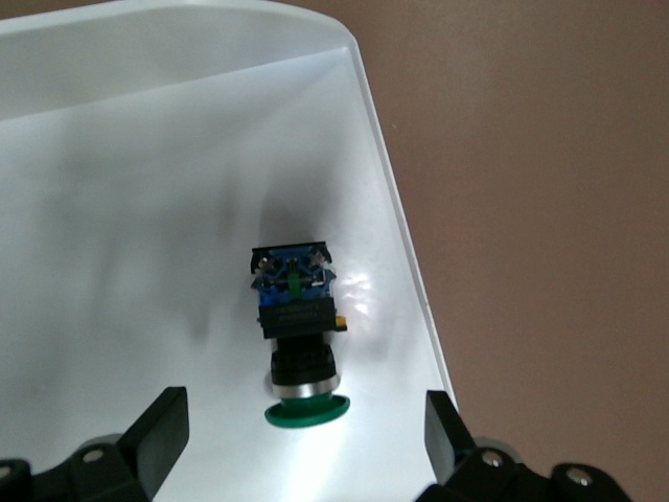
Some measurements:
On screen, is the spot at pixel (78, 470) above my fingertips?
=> No.
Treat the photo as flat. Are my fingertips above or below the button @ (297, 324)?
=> Below.
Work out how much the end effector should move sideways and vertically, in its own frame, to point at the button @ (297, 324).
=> 7mm left; 24mm up.
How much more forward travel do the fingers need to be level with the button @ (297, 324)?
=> 25mm.
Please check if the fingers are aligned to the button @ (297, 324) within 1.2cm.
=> No.
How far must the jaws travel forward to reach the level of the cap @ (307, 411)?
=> 20mm.
